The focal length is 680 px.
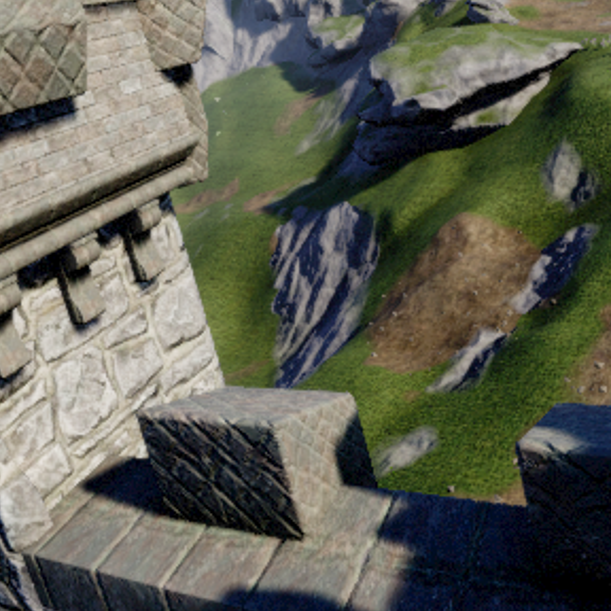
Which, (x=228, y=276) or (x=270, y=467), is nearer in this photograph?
(x=270, y=467)

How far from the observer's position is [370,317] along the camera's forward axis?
38.2 metres

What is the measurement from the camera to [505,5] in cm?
5499

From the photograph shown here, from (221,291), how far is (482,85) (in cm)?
2528

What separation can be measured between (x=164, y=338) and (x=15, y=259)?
2560 millimetres

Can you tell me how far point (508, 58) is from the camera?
42.5 metres

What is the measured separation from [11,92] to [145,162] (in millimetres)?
1901

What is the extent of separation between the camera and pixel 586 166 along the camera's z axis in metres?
35.5

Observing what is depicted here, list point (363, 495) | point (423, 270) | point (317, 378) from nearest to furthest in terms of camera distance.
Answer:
1. point (363, 495)
2. point (317, 378)
3. point (423, 270)

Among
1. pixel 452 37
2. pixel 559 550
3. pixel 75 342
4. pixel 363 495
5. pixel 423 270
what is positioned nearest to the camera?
pixel 559 550

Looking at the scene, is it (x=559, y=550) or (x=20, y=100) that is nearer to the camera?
(x=559, y=550)

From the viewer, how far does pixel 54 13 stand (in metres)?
5.17

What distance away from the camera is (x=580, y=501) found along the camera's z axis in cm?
426

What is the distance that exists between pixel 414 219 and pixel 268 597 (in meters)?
38.0

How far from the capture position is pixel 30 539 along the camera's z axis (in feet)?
20.2

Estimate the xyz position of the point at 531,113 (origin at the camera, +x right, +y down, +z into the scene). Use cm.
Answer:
(1398, -1207, 4142)

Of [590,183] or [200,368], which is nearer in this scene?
[200,368]

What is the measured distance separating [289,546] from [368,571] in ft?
2.19

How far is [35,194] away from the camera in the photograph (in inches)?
225

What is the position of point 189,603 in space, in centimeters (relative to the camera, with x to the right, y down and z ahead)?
(-85, 206, 532)

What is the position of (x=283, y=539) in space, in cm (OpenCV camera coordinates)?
(-19, 170, 555)

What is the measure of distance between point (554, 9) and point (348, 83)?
22979 millimetres

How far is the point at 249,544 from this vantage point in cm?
559
